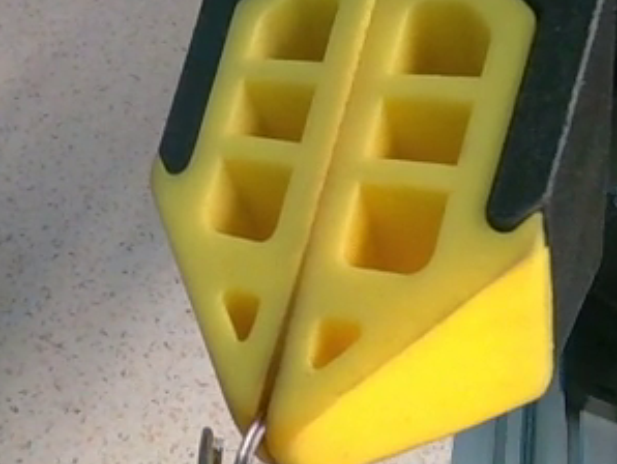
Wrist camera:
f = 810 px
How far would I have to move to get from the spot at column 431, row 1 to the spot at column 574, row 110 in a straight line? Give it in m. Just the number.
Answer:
0.022
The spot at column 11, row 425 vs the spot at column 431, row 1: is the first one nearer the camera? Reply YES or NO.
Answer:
NO
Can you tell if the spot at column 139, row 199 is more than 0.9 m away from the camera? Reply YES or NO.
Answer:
NO
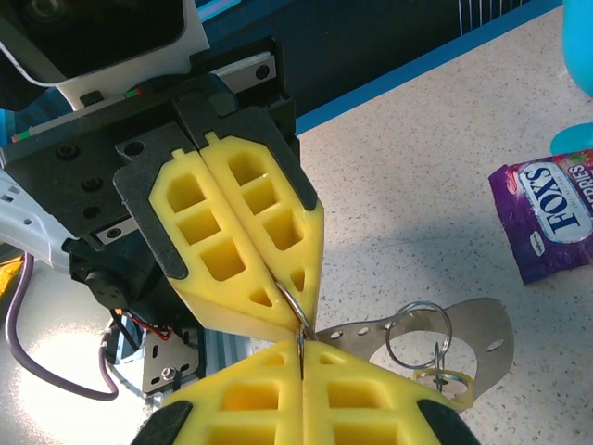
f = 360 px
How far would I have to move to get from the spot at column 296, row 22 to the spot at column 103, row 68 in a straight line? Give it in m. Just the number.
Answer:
0.529
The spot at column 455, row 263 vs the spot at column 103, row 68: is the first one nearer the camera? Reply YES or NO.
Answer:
NO
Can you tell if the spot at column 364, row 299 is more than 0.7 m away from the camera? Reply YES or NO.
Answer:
NO
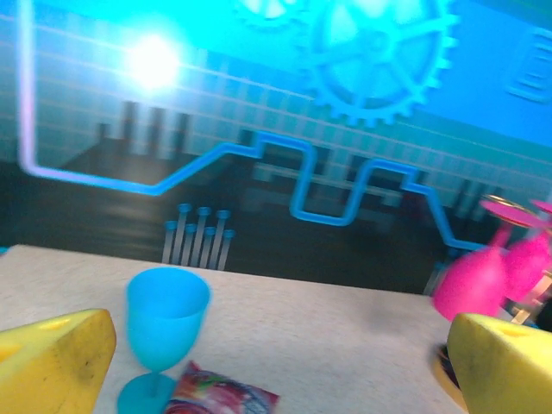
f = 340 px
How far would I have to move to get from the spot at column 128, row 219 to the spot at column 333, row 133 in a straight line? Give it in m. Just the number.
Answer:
0.412
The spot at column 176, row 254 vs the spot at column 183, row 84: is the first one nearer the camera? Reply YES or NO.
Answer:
NO
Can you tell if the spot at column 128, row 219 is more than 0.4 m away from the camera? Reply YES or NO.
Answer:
YES
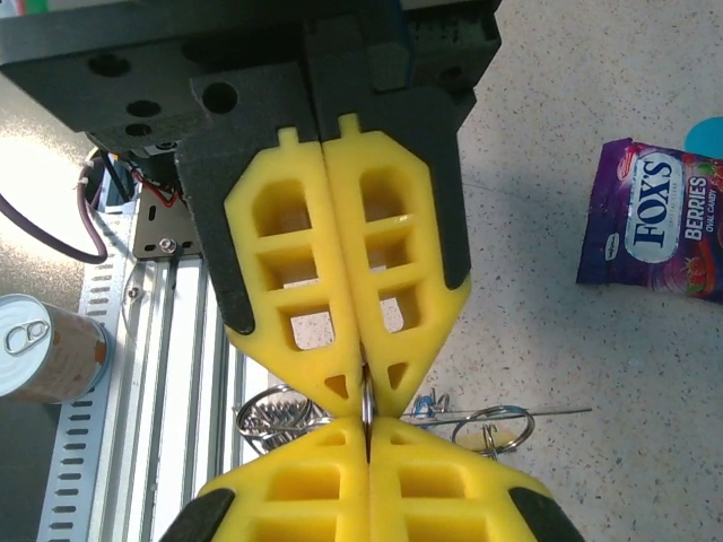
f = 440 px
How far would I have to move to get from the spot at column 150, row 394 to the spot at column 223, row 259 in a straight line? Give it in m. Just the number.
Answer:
0.324
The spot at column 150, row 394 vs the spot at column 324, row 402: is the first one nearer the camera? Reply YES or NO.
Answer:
NO
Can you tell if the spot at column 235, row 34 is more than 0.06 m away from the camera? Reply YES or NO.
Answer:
YES
